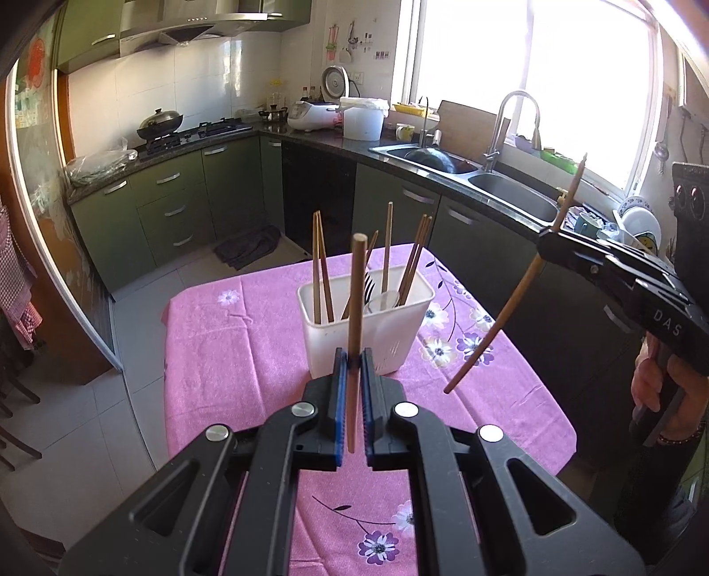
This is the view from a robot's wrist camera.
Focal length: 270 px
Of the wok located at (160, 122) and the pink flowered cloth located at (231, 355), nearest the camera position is the pink flowered cloth.
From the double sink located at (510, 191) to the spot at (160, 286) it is 2.021 m.
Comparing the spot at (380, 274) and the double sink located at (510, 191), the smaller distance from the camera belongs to the spot at (380, 274).
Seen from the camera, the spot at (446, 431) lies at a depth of 0.069 m.
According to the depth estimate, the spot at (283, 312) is 0.467 m from the camera.
